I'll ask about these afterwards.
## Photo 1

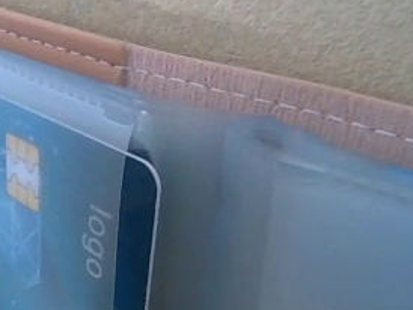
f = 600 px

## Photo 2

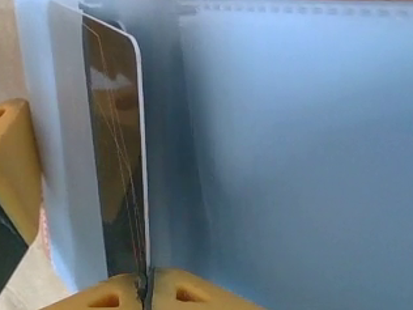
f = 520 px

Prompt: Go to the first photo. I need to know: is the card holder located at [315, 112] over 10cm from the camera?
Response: No

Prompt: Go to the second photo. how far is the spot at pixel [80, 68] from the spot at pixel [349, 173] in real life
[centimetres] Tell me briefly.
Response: Straight line: 7cm.

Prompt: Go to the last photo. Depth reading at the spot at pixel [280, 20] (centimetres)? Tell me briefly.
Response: Around 9cm.

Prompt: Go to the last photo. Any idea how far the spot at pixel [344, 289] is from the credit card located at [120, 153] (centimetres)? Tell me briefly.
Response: About 5cm, straight-line.

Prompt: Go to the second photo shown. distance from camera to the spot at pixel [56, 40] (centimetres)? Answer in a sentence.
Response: The camera is 13cm from the spot at pixel [56, 40].

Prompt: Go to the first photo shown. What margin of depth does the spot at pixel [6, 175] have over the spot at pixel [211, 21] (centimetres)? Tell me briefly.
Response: By about 2cm.

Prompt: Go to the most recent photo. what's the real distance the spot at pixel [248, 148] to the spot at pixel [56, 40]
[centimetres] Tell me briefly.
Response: ~6cm

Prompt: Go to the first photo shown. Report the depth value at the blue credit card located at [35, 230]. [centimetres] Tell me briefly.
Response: About 10cm from the camera.

